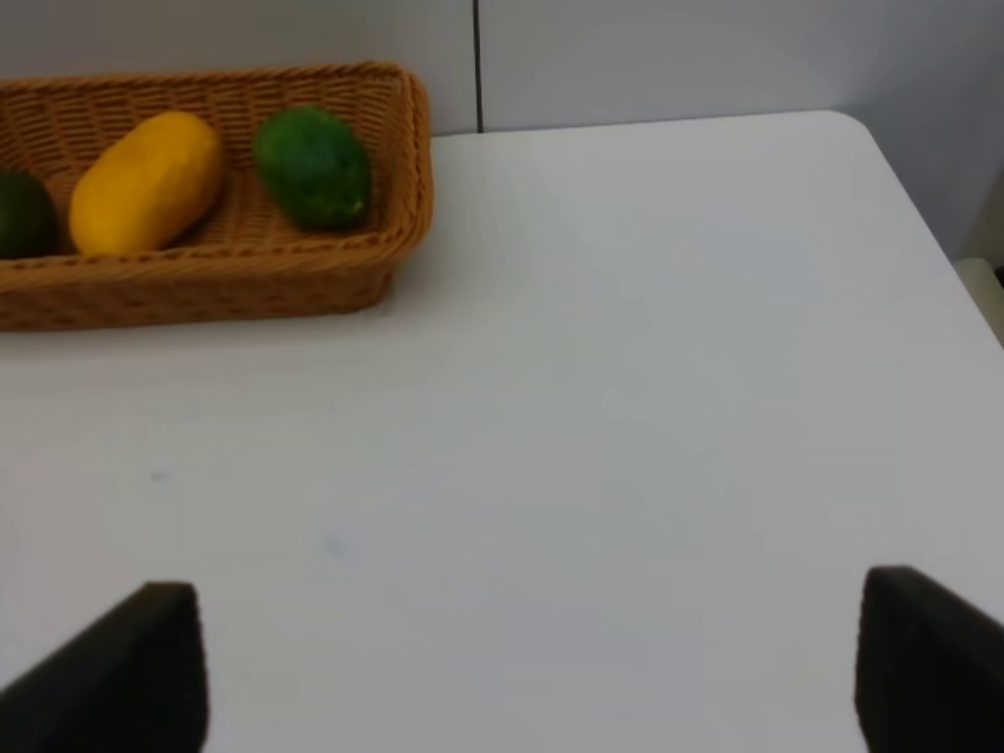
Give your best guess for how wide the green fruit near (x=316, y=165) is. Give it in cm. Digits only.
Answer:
6.7
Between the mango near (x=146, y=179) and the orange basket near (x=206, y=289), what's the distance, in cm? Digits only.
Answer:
9.1
